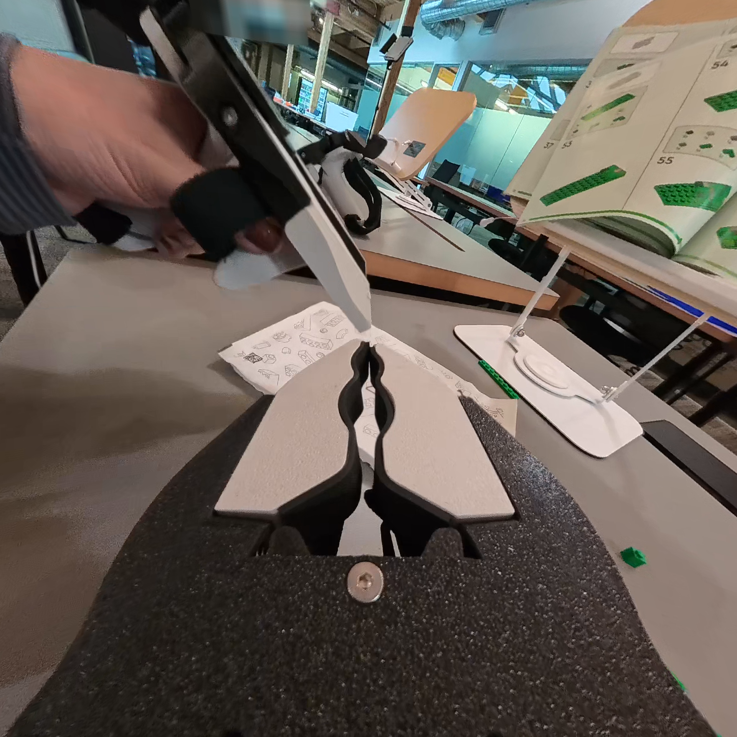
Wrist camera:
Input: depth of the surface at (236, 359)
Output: 230 millimetres.
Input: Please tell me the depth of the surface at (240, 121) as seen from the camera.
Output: 105 millimetres.
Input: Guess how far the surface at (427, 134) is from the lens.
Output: 773 millimetres.
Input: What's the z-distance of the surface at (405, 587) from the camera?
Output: 49 millimetres.
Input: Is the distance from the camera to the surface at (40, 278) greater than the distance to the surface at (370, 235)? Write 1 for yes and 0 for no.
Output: 0
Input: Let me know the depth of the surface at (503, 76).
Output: 4880 millimetres.
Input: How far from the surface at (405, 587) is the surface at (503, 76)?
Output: 7030 millimetres.
